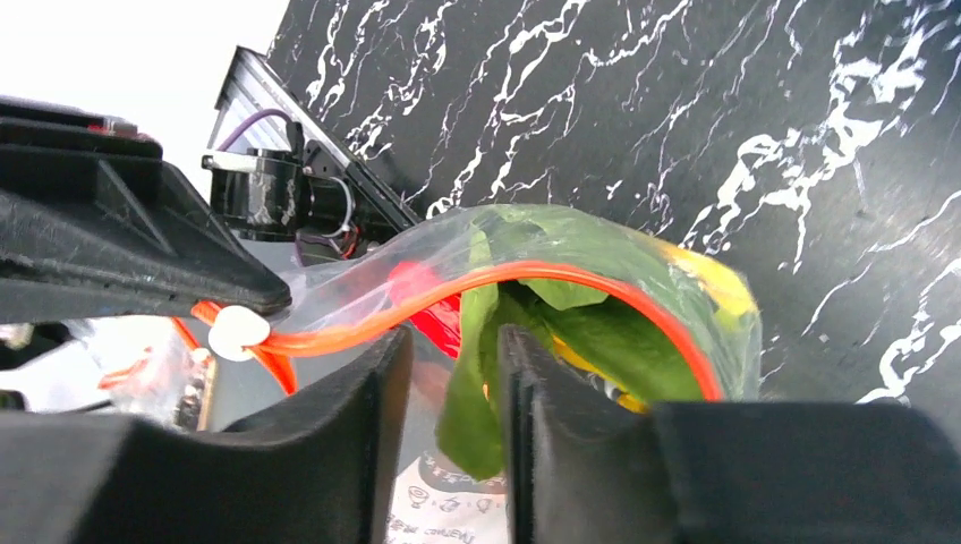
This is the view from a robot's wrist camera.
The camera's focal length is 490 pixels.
the white slider seen at x=238, y=329 aperture needed (cm):
1.5
the white slider seen at x=238, y=329 camera distance (cm):
15.0
